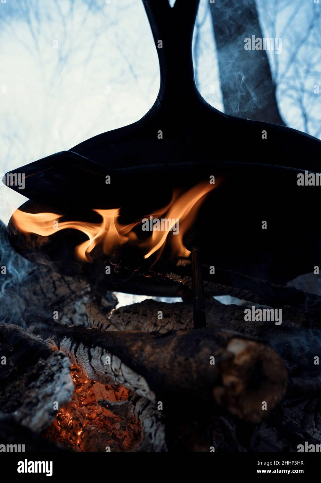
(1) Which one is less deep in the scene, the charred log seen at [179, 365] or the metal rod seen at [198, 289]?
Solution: the charred log
